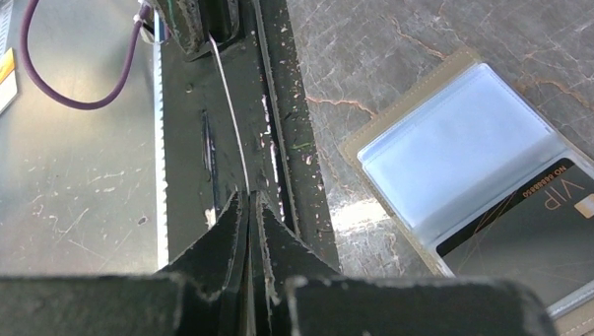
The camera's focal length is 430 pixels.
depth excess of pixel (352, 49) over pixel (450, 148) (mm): 72
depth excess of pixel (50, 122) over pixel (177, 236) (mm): 156
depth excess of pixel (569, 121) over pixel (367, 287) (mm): 220
